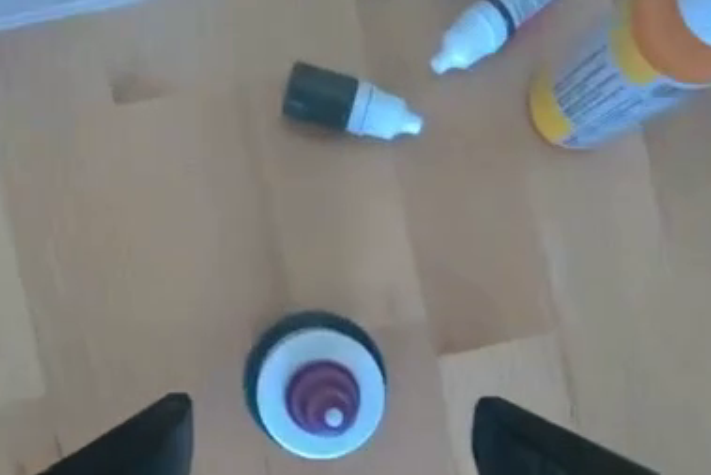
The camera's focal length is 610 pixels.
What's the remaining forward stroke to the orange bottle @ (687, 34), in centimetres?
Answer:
About 6.0 centimetres.
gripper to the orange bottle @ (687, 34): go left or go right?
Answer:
Pretty sure it's right.
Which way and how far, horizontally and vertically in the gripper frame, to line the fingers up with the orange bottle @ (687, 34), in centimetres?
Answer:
The gripper should go 8.4 centimetres to the right and 6.8 centimetres up.
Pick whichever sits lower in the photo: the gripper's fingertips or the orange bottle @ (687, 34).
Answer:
In the photo, the gripper's fingertips appear lower than the orange bottle @ (687, 34).
